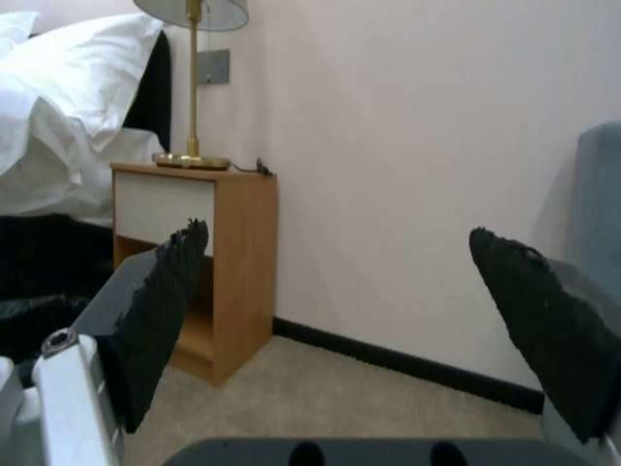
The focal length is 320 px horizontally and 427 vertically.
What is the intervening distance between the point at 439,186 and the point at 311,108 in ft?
1.488

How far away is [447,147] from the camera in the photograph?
2.959ft

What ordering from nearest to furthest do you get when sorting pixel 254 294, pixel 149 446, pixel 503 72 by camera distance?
pixel 149 446
pixel 503 72
pixel 254 294

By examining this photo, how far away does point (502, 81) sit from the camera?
32.90 inches

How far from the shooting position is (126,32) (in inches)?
45.69

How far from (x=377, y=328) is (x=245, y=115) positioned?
73.8 centimetres

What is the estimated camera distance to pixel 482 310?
89.8 centimetres

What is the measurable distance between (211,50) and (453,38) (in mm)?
850

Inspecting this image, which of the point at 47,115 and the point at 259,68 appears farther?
the point at 259,68

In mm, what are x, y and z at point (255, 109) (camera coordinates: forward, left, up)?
(1146, 202, 344)

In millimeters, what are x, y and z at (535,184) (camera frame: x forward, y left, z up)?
(824, -591, 100)

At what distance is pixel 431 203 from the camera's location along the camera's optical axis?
93.1 cm

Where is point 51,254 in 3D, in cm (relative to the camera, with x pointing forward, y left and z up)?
(90.3, 75.0, -4.2)

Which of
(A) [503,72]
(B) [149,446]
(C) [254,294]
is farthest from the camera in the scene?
(C) [254,294]

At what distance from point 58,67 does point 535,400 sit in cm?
166.0

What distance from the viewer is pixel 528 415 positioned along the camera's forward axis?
2.794ft

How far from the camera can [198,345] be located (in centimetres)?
91.2

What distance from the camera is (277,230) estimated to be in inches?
44.63

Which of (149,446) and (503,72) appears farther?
(503,72)

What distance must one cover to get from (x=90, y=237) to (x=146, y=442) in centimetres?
56.9

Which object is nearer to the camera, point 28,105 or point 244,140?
point 28,105

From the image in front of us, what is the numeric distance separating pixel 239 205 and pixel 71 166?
1.426ft

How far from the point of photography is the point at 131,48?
1.157m
